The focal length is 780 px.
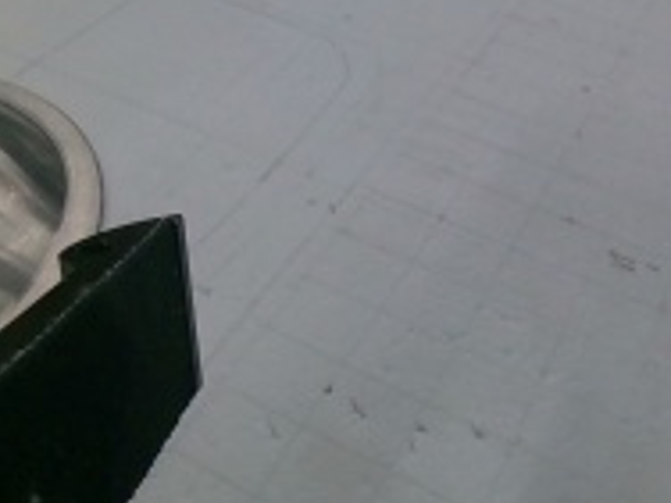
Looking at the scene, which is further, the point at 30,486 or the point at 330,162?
the point at 330,162

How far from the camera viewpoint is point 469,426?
192mm

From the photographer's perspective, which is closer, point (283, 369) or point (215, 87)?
point (283, 369)

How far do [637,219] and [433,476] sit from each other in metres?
0.11

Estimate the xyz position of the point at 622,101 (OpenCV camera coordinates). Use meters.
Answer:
(0.107, -0.056, 0.276)

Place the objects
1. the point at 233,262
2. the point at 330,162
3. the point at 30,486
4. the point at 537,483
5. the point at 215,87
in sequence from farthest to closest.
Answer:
the point at 215,87, the point at 330,162, the point at 233,262, the point at 537,483, the point at 30,486

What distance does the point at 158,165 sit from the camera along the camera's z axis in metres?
0.25

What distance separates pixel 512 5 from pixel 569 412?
0.19m

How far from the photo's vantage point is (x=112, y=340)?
8.3 centimetres

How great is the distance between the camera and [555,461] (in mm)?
185

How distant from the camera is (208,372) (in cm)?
20.4

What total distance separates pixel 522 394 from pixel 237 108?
140 mm

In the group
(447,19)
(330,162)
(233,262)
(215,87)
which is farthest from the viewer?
(447,19)

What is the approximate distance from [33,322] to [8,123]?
0.688 feet

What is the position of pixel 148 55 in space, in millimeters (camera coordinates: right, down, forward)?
(-66, -71, 291)

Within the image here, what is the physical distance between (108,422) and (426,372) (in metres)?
0.13

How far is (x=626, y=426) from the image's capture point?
0.625 feet

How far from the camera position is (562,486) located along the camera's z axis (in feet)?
0.59

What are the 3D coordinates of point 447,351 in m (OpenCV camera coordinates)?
(0.031, 0.027, 0.207)

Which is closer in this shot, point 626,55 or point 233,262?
point 233,262

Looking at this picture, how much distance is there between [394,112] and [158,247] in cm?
19.0

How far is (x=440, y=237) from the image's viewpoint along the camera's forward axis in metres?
0.23

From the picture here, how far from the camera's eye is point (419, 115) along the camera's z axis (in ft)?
0.89
